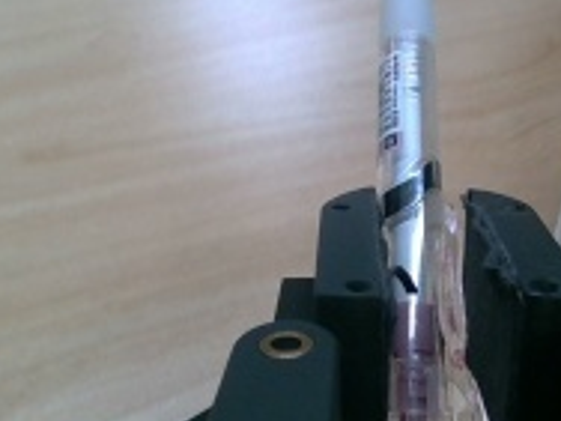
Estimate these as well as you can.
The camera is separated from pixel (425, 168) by 0.106 metres.
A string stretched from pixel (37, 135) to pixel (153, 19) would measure 0.076 metres.
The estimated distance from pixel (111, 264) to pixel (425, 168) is 0.125 metres.
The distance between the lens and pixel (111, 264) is 0.203 metres.
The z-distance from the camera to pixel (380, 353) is 0.079 metres.
